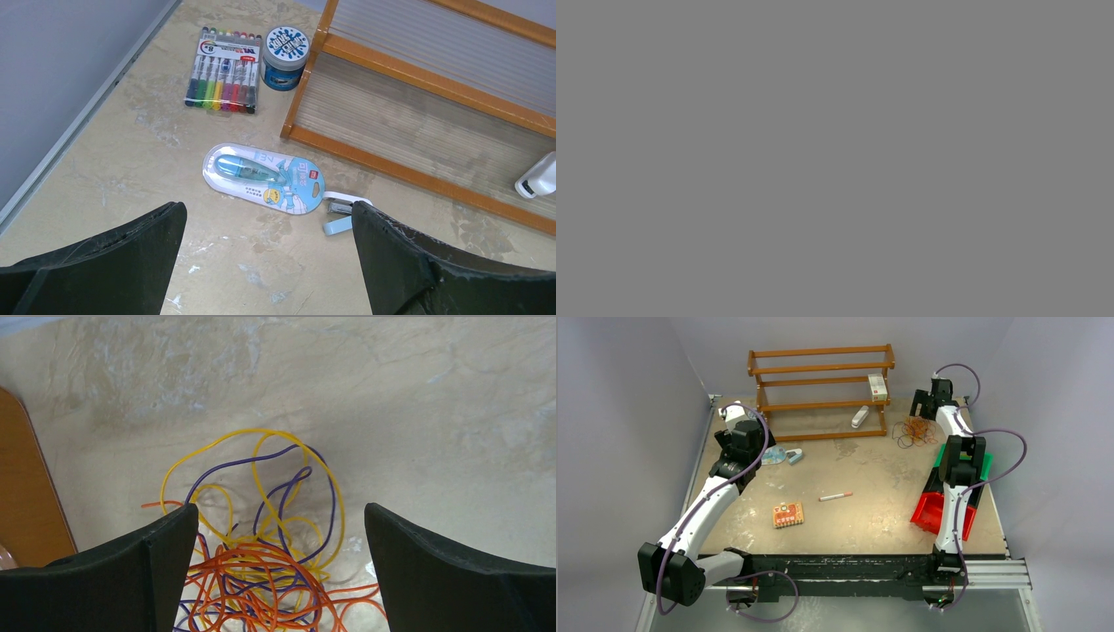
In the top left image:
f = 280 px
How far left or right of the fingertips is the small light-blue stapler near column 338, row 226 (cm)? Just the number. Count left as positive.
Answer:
-7.9
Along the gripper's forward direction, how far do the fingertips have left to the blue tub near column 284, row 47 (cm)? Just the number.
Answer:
28.6
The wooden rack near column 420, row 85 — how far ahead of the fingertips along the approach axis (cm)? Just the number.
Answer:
16.5
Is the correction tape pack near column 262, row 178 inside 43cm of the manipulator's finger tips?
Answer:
Yes.
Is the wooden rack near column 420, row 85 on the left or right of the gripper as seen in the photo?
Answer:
right
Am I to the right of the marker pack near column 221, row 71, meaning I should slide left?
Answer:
Yes.
